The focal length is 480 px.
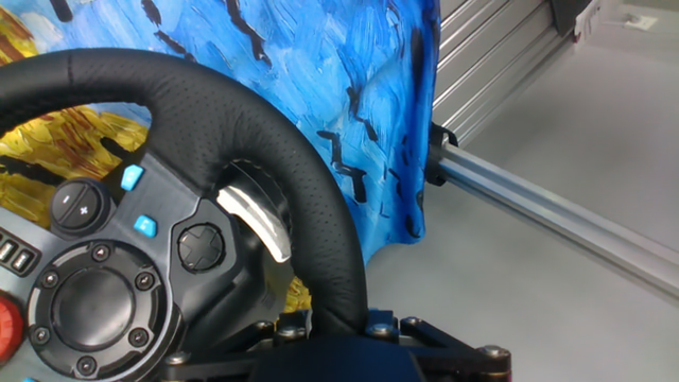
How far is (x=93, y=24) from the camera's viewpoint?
0.33 meters

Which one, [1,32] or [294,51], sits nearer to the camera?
[1,32]

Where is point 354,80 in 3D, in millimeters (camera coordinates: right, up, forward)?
(13, 104, 469)

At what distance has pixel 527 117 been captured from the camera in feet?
2.98

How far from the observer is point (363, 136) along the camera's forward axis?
506mm

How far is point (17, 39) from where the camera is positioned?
31.2 centimetres

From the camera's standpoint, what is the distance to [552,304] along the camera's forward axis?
0.65m

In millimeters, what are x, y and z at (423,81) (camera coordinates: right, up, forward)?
(86, 110, 502)

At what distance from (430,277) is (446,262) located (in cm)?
3.4

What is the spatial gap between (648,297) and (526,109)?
42.5cm

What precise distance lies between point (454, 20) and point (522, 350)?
0.42m

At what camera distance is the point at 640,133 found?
813mm

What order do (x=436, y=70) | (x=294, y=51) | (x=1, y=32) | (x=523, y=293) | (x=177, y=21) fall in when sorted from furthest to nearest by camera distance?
1. (x=523, y=293)
2. (x=436, y=70)
3. (x=294, y=51)
4. (x=177, y=21)
5. (x=1, y=32)

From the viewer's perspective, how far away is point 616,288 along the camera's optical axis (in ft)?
2.08

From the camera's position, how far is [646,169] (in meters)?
0.77

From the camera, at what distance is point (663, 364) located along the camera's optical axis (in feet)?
1.84

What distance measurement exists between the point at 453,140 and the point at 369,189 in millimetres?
136

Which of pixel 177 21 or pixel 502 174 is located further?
pixel 502 174

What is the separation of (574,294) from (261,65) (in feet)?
1.68

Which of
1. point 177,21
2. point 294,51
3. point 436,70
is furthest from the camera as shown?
point 436,70

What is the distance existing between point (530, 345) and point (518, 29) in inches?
16.03

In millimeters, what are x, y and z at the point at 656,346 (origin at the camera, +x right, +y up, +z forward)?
(376, -191, 574)

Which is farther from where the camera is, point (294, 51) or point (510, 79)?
point (510, 79)
